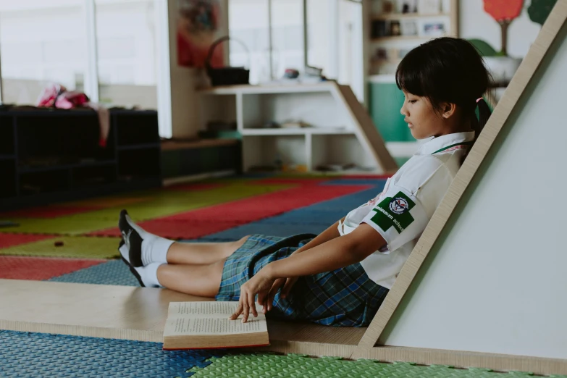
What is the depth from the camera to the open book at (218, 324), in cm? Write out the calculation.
Opposite edges: (164, 327), (267, 325)
True span across the line of sight ≈ 22.3 cm
Span in the image = √((267 - 164)² + (327 - 325)²) = 103 px
Focal length ≈ 710 px
Distance = focal length × true span / span in the image = 710 × 22.3 / 103 = 153.7 cm
